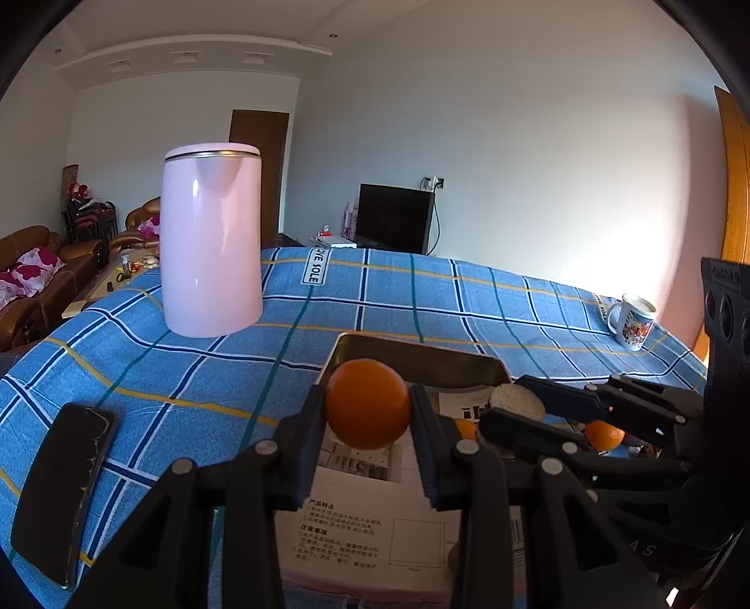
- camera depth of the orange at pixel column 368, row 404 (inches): 4.0
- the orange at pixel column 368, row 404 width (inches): 1.3
